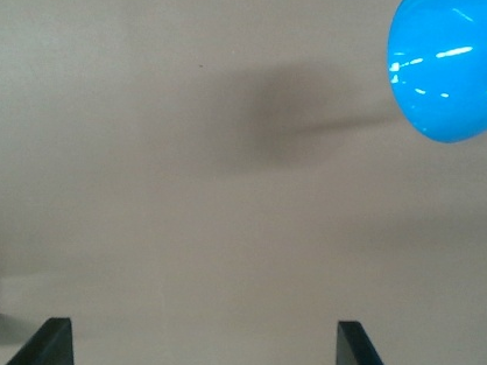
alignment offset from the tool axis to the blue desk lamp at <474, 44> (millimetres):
right 157; up 120
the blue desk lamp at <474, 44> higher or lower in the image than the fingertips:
higher
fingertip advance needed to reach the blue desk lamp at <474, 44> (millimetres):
124
